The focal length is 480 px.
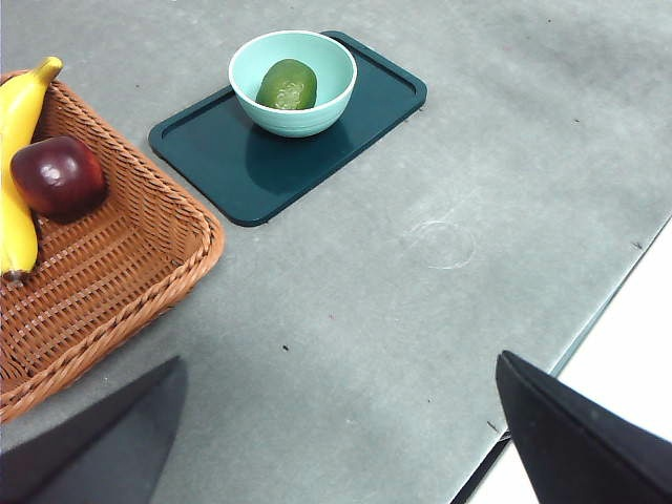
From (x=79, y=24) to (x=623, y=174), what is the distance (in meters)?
0.642

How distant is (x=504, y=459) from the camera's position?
1.063 ft

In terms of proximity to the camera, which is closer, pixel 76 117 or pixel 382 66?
pixel 76 117

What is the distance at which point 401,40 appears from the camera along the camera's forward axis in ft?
1.911

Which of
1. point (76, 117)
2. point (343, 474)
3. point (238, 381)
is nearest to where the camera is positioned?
point (343, 474)

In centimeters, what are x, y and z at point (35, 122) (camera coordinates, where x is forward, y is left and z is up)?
(42.0, 27.1, 11.4)

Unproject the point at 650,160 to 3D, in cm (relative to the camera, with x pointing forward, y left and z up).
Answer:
(48.0, -30.7, 9.3)

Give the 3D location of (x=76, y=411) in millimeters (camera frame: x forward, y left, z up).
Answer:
(334, 187, -111)

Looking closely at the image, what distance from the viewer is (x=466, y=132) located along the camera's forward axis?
496mm

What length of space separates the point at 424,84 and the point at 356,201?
0.178 m

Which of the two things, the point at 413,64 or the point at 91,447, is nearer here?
the point at 91,447

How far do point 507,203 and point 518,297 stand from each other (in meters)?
0.100

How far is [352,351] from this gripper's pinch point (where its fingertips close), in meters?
0.243

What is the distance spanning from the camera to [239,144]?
0.476 meters

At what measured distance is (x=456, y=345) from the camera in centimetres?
36.7

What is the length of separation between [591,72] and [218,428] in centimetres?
54.7

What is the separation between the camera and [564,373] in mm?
357

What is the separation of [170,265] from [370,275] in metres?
0.163

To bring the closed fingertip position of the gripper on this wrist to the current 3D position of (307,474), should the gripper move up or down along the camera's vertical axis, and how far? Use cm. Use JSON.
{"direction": "down", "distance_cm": 11.7}

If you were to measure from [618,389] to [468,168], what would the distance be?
0.231 metres

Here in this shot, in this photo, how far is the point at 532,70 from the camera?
55.4 centimetres

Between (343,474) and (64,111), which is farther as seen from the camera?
(64,111)

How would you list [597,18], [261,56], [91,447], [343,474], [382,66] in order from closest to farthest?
[91,447] → [343,474] → [261,56] → [382,66] → [597,18]

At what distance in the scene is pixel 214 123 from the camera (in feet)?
1.614

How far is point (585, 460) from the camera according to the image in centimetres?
8.4

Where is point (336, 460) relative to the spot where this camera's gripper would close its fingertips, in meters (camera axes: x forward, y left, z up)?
(0.197, 0.006, -0.110)

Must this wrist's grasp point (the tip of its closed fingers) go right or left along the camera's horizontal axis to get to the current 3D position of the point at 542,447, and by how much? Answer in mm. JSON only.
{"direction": "right", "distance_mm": 40}
